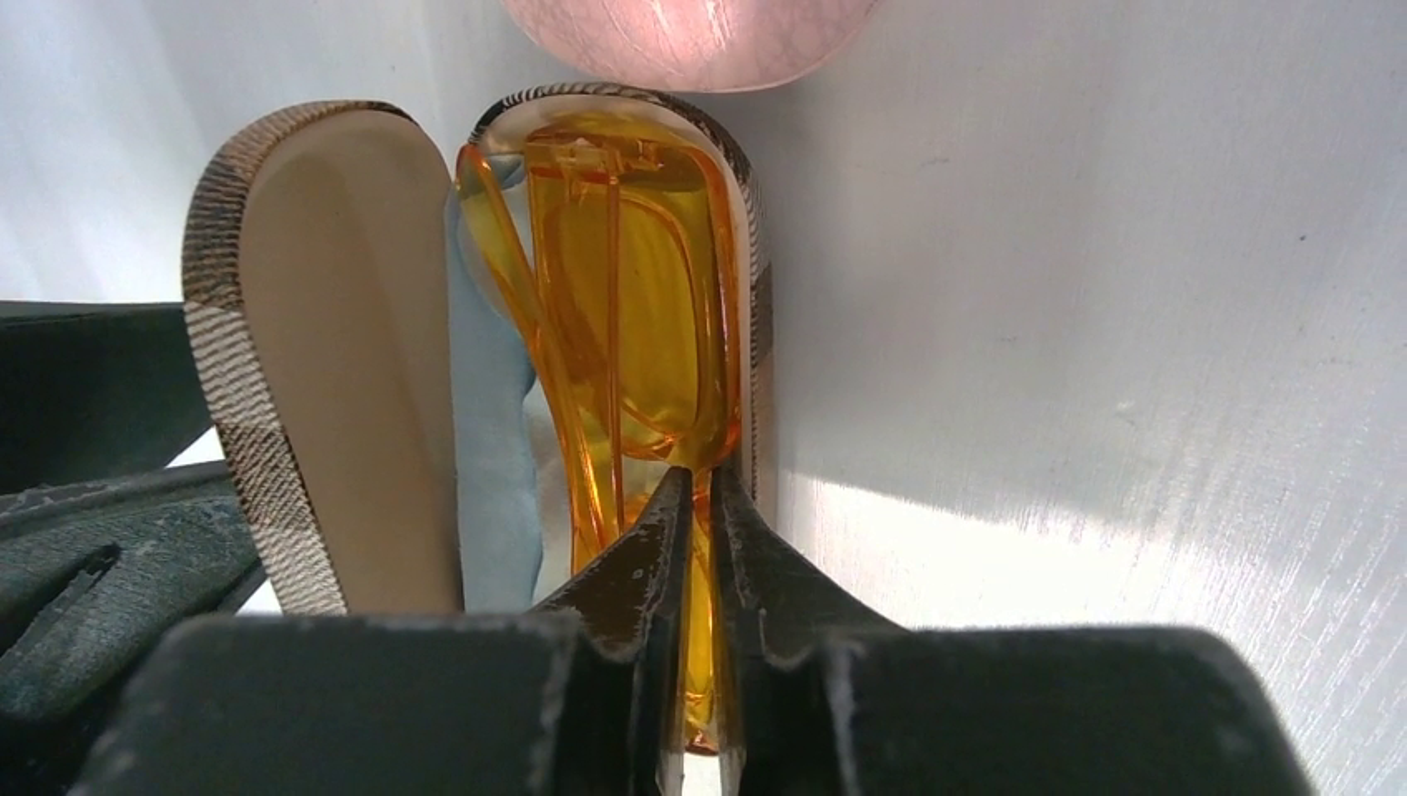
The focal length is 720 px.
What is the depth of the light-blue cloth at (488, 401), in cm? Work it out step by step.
Actual span ~ 1.4 cm
Opposite edges: (453, 403), (523, 400)
Apparent span = sqrt((523 - 453)**2 + (403 - 400)**2) = 70 px
Depth = focal length * actual span / apparent span = 720 * 1.4 / 70 = 14.4 cm
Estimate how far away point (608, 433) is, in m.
0.140
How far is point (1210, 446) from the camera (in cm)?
10.6
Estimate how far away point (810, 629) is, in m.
0.071
